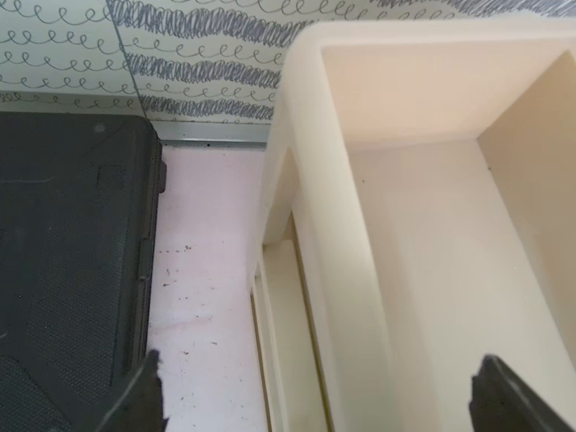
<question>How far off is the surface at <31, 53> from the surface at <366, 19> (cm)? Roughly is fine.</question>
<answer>28 centimetres.</answer>
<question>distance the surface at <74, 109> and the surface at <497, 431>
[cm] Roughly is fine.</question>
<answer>42 centimetres.</answer>
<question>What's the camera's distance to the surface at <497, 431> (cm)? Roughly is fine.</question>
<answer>9 centimetres.</answer>
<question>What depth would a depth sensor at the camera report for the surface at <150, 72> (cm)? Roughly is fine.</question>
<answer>34 centimetres.</answer>
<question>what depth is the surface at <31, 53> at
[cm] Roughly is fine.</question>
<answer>32 centimetres.</answer>
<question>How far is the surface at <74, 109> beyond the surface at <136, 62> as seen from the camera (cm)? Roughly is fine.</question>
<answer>6 centimetres.</answer>
